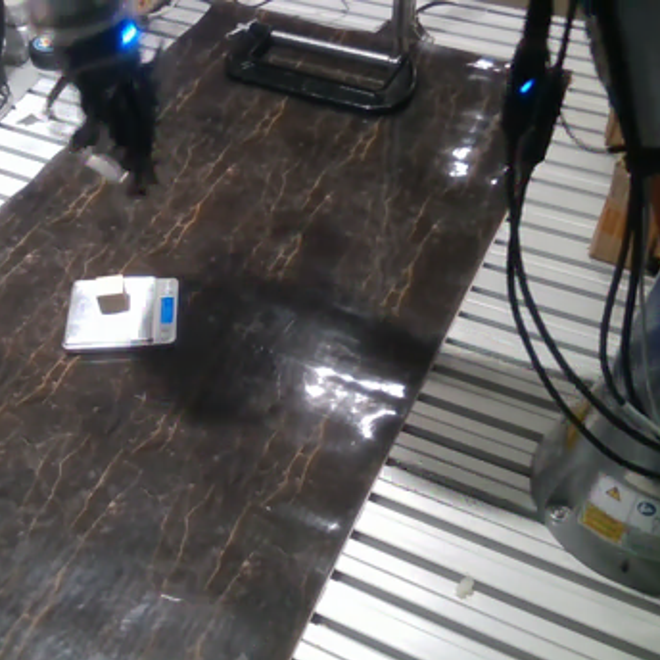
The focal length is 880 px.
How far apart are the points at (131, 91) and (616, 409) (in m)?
0.49
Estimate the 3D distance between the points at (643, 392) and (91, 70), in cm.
50.9
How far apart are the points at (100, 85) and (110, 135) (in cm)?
5.6
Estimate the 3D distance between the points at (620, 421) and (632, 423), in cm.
1.0
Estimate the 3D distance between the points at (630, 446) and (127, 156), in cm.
49.7
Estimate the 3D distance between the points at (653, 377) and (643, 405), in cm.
2.3
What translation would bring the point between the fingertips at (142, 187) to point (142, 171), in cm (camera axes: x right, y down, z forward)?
0.0, -1.5, 0.0
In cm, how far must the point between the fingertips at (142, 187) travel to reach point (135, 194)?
2.5
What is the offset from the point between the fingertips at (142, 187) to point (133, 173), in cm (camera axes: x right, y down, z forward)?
-0.4, -0.6, -3.7
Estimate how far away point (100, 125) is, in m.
0.77
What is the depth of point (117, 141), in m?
0.79
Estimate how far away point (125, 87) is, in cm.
78.6
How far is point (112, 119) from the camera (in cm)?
77.8
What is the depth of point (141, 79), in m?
0.82
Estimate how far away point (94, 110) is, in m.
0.76
